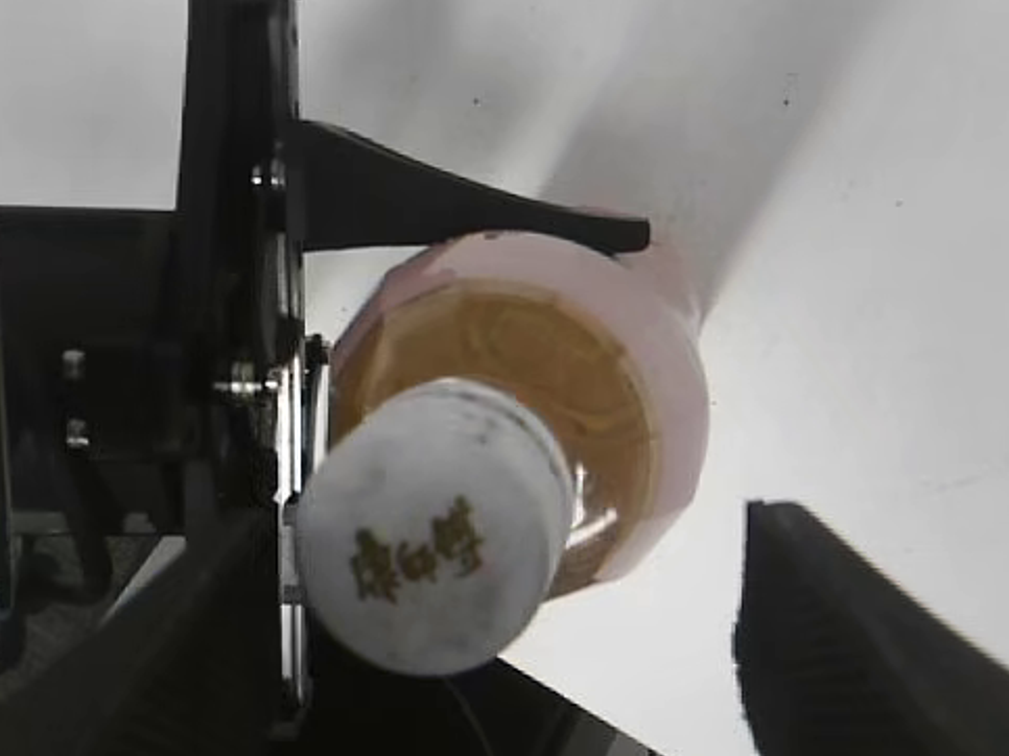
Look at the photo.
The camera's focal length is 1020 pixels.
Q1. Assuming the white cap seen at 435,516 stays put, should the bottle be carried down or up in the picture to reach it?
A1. down

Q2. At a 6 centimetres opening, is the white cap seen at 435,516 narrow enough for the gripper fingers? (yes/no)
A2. yes

